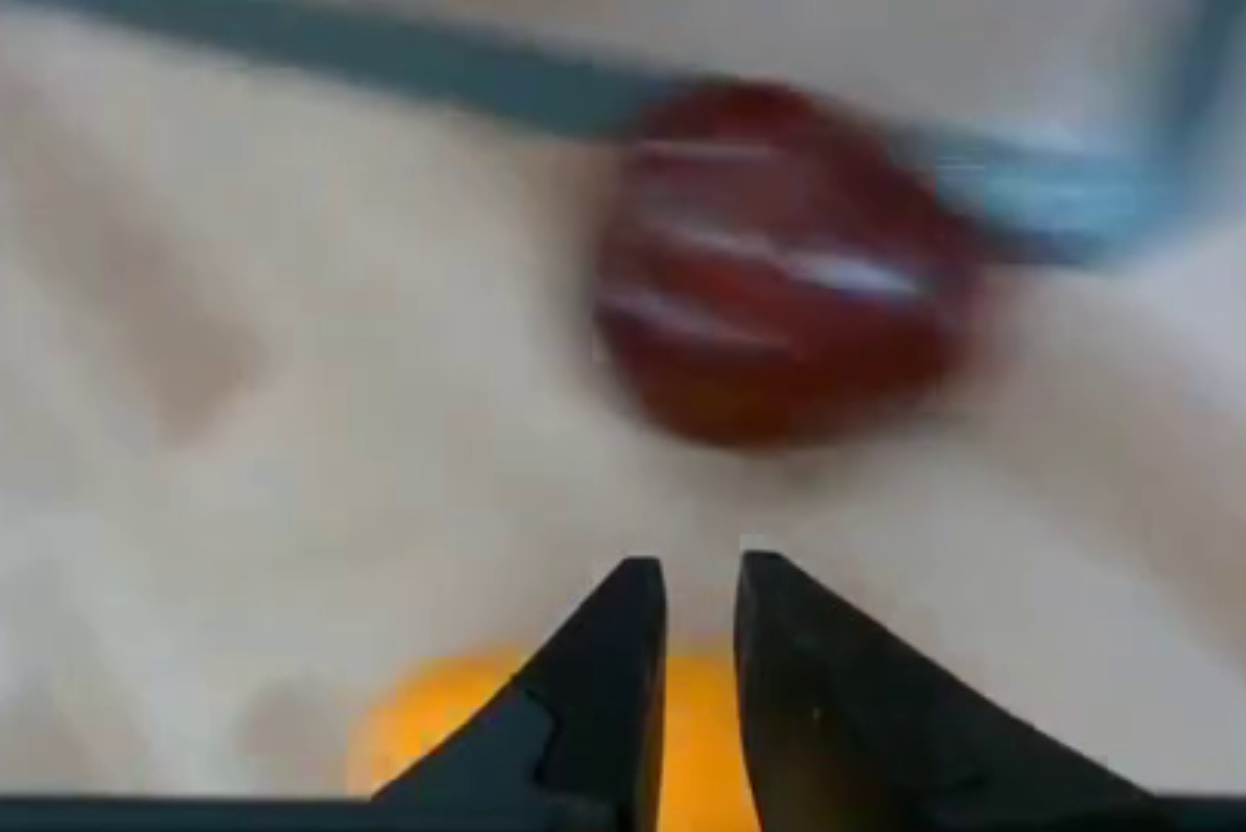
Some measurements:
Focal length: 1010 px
I'm about to grab the dark red fruit at (787,265). How wide is it? Round it.

The real width of the dark red fruit at (787,265) is roughly 3 inches.

Where along the depth axis is the dark red fruit at (787,265), counting from the camera? Round it.

The dark red fruit at (787,265) sits 7 inches from the camera.

